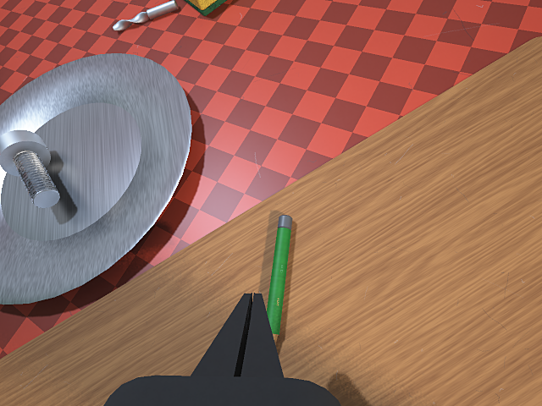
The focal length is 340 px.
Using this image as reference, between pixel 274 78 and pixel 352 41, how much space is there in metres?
0.07

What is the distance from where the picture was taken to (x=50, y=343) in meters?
0.25

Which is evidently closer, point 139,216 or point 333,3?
point 139,216

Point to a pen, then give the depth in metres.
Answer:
[279, 274], 0.222 metres

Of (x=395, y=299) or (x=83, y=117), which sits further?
(x=83, y=117)

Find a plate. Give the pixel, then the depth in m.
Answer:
(95,168), 0.305 m

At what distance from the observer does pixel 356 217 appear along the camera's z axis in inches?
9.29

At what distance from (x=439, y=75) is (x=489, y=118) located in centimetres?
5.2

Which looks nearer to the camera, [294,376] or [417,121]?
[294,376]

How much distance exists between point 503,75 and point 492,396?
0.712 ft

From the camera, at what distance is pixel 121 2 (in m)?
0.41

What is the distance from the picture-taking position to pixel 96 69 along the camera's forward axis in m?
0.35

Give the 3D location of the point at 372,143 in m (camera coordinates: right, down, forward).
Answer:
(0.075, -0.044, 0.257)

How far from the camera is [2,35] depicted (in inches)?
17.49

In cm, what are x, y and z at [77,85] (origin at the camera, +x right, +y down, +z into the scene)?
(-19.6, -12.0, 35.0)

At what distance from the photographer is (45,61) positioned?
39.9cm

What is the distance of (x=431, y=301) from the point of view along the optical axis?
20.4cm

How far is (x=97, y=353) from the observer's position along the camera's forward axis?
23.8cm

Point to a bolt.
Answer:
[29,165]

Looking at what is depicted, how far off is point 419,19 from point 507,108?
0.11 m
